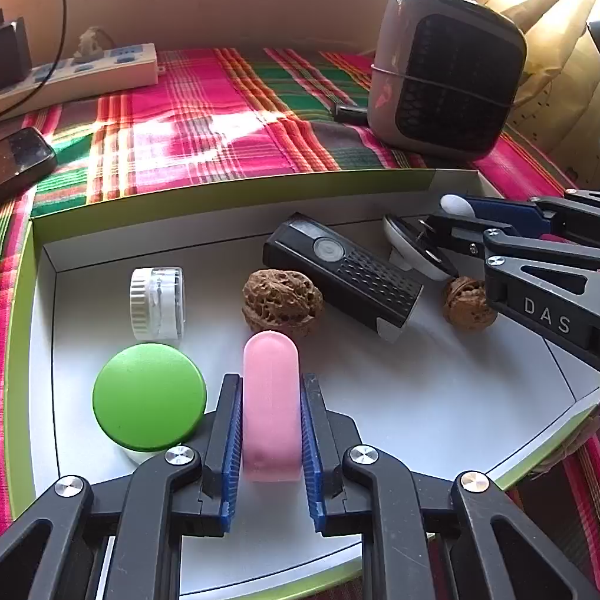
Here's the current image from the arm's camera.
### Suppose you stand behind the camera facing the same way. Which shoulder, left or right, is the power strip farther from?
Right

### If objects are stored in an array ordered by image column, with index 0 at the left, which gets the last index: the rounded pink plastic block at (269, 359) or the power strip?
The rounded pink plastic block

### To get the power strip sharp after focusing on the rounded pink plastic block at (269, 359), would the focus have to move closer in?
No

